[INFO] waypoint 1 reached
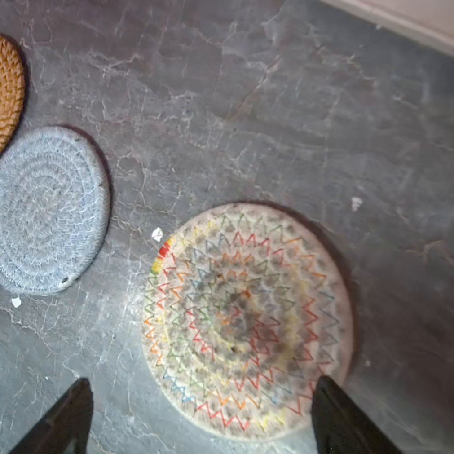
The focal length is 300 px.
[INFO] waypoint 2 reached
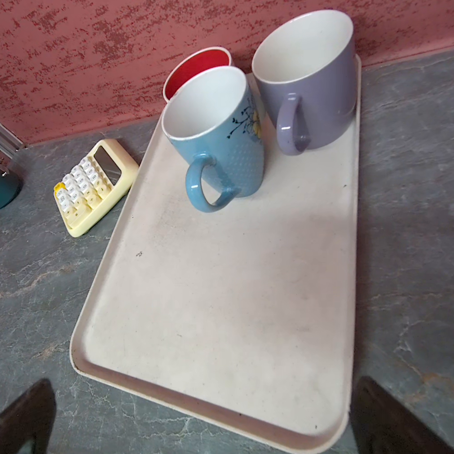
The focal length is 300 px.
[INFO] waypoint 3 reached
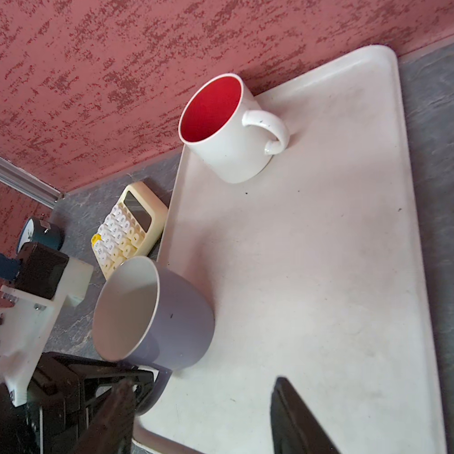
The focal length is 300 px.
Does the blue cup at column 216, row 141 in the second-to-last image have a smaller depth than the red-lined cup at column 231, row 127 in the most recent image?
Yes

